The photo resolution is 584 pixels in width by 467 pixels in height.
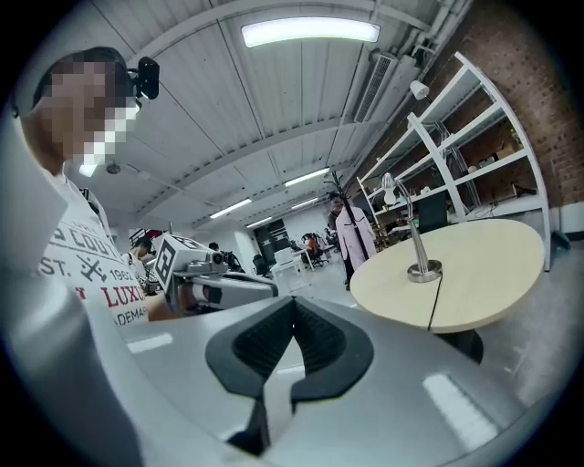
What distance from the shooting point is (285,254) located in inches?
98.43

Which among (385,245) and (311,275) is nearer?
(385,245)

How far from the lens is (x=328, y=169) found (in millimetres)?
3117

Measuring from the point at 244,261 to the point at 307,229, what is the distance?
245.2cm

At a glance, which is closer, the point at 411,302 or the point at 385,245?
the point at 411,302

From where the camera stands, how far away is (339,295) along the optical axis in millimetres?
2077

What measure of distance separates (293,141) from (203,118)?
162.0 cm

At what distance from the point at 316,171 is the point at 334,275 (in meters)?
2.526

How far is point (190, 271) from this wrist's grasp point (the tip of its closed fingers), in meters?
0.128

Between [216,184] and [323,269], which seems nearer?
[216,184]

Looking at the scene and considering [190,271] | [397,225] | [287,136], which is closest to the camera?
[190,271]

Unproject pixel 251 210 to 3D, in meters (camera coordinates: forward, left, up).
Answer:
(4.563, 1.458, 0.685)

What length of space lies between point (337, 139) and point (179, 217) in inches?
179.48

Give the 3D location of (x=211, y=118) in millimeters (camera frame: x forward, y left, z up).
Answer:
(1283, 1038, 1408)

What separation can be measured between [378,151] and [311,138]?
1.611 metres

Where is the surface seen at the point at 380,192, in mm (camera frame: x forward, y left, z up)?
(2740, -1952, 840)

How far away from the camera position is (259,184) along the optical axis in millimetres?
3512

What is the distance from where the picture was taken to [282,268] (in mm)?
2392

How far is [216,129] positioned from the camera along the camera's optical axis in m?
1.479

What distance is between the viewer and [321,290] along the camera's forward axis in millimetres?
2518

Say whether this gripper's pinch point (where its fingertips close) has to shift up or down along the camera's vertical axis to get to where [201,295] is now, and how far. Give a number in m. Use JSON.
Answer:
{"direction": "down", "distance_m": 0.026}

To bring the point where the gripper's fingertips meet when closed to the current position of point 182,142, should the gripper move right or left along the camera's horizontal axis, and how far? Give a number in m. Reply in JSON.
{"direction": "left", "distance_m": 1.525}

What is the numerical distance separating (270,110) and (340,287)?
306.0 centimetres

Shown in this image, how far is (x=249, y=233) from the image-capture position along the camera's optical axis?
4940 millimetres

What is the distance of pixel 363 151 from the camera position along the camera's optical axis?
2.979 meters

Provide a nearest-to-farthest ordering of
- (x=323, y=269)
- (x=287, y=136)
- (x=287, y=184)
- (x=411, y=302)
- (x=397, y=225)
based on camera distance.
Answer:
(x=411, y=302)
(x=287, y=136)
(x=397, y=225)
(x=287, y=184)
(x=323, y=269)

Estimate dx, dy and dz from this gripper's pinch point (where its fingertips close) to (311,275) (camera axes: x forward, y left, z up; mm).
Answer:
(3643, -502, -1210)
